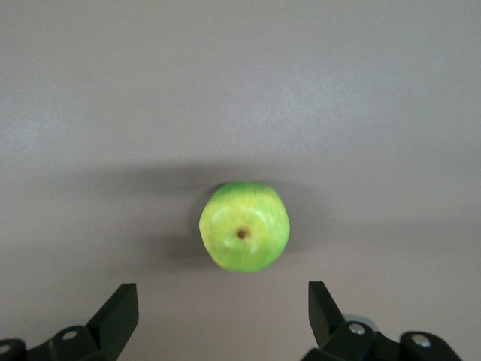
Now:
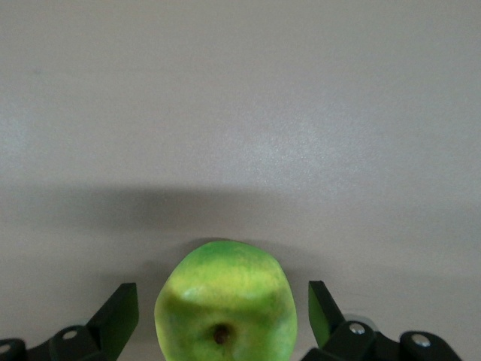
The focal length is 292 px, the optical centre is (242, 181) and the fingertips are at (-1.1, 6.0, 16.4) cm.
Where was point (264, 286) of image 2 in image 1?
[265, 202]
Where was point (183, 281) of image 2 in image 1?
[215, 205]
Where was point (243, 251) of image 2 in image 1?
[251, 184]
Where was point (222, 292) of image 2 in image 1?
[239, 208]
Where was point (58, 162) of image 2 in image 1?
[108, 146]
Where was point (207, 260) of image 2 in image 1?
[228, 191]
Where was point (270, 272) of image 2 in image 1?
[268, 194]
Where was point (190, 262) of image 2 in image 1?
[218, 194]
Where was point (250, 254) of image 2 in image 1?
[255, 185]
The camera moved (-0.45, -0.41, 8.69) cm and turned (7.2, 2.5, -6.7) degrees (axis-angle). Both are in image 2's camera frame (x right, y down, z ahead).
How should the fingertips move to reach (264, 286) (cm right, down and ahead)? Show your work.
Same point in image 1: (265, 202)
Lens distortion: small
With the camera's turn undone = (265, 202) rotated by (-7.2, -2.5, 6.7) degrees = (248, 241)
Parallax in y = 241 − 286 = -45 px
Pixels from centre = 241 − 181 = 60 px
Depth = (focal length × move down − pixels from centre × move ahead) ÷ parallax = (292 × (-0.41) − 60 × 8.69) ÷ (-45) = (-119.72 − 521.4) ÷ (-45) = -641.12 ÷ (-45) = 14.2 cm
Right of the camera = (x − centre x) × depth ÷ focal length = (264 − 242) × 14.2 ÷ 292 = 1.1 cm
Down from the camera = (y − centre y) × depth ÷ focal length = (286 − 181) × 14.2 ÷ 292 = 5.1 cm
Offset = (right, down, depth) − fingertips = (1.1, 5.1, 14.2) − (-1.1, 6.0, 16.4) = (2.2, -0.9, -2.2) cm
Between the fingers? maybe
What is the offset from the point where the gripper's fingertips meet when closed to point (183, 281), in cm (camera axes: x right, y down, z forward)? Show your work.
Same point in image 1: (215, 205)
Lens distortion: small
With the camera's turn undone = (215, 205) rotated by (-7.2, -2.5, 6.7) degrees = (197, 238)
Parallax in y = 238 − 281 = -43 px
Pixels from centre = 238 − 181 = 57 px
Depth = (focal length × move down − pixels from centre × move ahead) ÷ parallax = (292 × (-0.41) − 57 × 8.69) ÷ (-43) = (-119.72 − 495.33) ÷ (-43) = -615.05 ÷ (-43) = 14.3 cm
Right of the camera = (x − centre x) × depth ÷ focal length = (183 − 242) × 14.3 ÷ 292 = -2.9 cm
Down from the camera = (y − centre y) × depth ÷ focal length = (281 − 181) × 14.3 ÷ 292 = 4.9 cm
Offset = (right, down, depth) − fingertips = (-2.9, 4.9, 14.3) − (-1.1, 6.0, 16.4) = (-1.8, -1.1, -2.1) cm
Between the fingers? maybe
